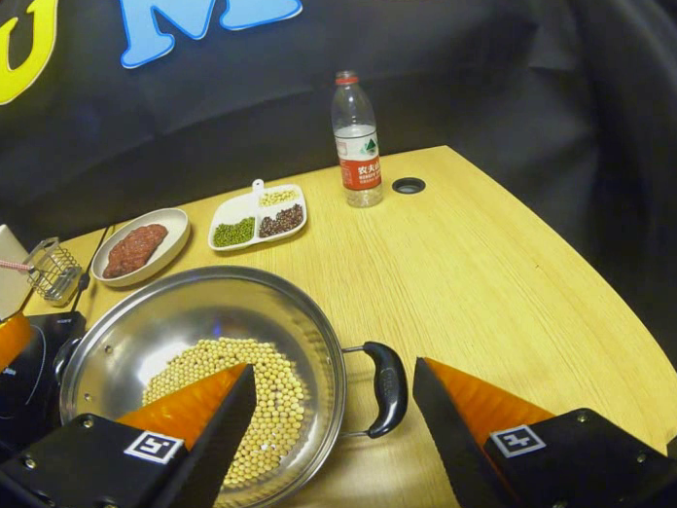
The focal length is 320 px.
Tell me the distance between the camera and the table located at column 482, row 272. Approximately 309 mm.
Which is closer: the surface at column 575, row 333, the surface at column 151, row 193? The surface at column 575, row 333.
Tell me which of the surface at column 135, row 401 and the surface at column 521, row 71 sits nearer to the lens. The surface at column 135, row 401.
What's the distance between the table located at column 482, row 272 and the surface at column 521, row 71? Approximately 505 mm.
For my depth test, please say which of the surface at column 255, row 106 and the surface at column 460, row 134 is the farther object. The surface at column 460, row 134.
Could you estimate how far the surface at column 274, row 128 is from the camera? Approximately 514 mm.
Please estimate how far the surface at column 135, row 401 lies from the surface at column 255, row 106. Approximately 527 mm.
